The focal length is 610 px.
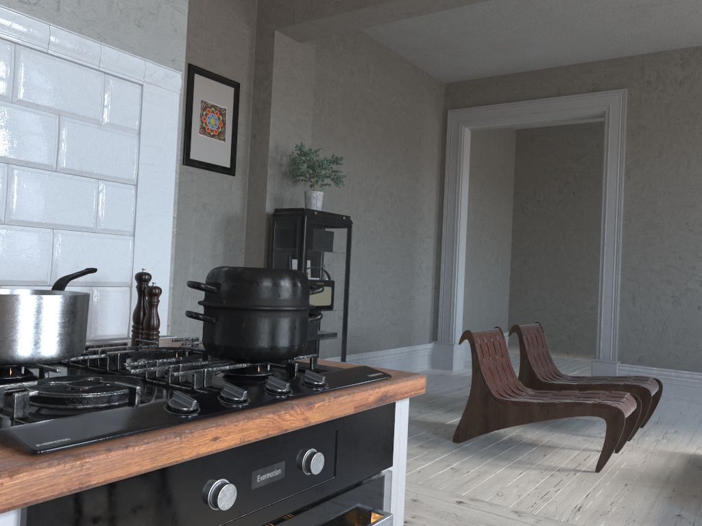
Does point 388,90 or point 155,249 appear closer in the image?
point 155,249

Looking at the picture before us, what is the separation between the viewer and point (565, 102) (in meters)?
6.26

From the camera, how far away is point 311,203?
170 inches

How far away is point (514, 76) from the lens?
6.60 m

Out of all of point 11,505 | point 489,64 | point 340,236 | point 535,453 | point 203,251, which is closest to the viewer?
point 11,505

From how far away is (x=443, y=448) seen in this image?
12.1 ft

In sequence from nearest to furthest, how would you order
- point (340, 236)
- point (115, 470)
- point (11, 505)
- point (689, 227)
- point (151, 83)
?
point (11, 505), point (115, 470), point (151, 83), point (340, 236), point (689, 227)

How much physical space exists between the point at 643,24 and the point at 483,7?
1.42m

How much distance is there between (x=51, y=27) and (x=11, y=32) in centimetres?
8

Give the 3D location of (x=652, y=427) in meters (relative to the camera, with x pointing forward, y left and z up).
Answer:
(4.49, -2.03, -1.22)

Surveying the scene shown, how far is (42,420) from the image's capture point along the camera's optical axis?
64 centimetres

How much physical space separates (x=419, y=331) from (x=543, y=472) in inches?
137

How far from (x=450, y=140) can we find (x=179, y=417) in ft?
21.5

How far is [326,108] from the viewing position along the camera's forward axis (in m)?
5.25

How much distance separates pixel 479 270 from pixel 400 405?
711 cm

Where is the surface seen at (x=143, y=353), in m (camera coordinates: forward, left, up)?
(1.01, 0.39, -0.15)

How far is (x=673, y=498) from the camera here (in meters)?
2.99

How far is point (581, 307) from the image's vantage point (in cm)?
840

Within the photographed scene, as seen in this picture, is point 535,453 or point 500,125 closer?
point 535,453

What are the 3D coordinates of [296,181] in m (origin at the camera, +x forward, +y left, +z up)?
(4.48, 0.60, 0.60)

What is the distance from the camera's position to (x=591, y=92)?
615cm

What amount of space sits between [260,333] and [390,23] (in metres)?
5.08

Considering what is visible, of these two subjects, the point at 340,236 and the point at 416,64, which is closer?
the point at 340,236
